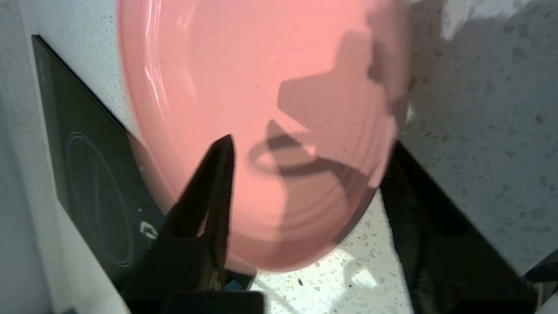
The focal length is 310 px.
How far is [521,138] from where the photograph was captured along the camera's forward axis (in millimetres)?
110

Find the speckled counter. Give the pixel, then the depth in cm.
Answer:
(493, 127), 11.6 cm

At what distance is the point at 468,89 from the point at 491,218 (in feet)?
0.174

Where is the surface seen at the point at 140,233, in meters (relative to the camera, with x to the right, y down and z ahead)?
(-0.166, 0.092, 0.362)

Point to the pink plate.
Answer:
(258, 81)

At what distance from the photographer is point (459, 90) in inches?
4.76

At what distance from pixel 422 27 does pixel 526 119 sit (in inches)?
2.04

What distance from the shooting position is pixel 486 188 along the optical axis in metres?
0.122

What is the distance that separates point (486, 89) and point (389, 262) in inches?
3.64

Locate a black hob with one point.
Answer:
[94, 184]

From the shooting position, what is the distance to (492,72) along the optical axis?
0.112 m

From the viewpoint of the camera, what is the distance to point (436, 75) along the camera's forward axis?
0.411 feet

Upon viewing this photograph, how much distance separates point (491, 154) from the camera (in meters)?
0.119

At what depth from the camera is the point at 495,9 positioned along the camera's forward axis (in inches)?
4.25

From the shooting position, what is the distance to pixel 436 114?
128mm

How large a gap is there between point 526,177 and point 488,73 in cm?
4.1

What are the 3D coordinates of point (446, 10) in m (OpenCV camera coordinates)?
(0.065, -0.057, 0.118)
